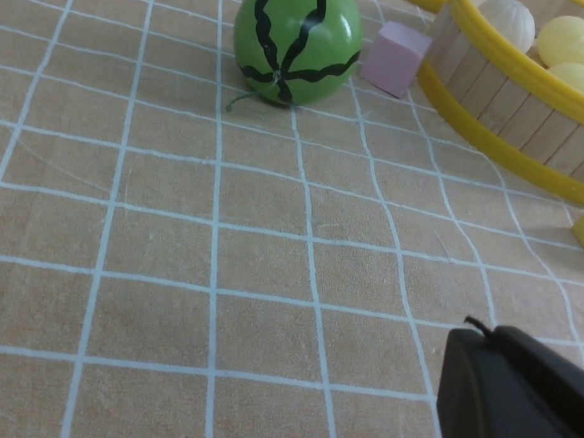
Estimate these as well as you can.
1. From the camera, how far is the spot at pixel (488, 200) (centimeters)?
36.5
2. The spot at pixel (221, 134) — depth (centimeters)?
31.1
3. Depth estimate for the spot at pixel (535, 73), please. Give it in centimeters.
36.9
